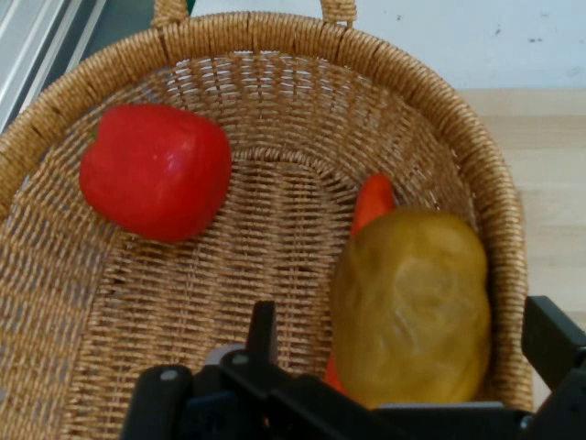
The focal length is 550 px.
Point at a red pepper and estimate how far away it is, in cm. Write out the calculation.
Position in the image: (154, 169)
Edge pixels: (90, 144), (224, 196)
Size in pixels = √((224 − 90)² + (196 − 144)²) = 144 px
Physical size ≈ 7.4 cm
Depth = focal length × physical size ÷ size in pixels = 550 × 7.4 ÷ 144 = 28.3 cm
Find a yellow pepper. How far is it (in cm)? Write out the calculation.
Position in the image: (411, 307)
Edge pixels: (331, 310), (488, 303)
Size in pixels = √((488 − 331)² + (310 − 303)²) = 157 px
Physical size ≈ 6.4 cm
Depth = focal length × physical size ÷ size in pixels = 550 × 6.4 ÷ 157 = 22.4 cm
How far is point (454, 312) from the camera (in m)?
0.21
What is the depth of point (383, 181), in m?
0.31
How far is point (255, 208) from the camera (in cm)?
33.3
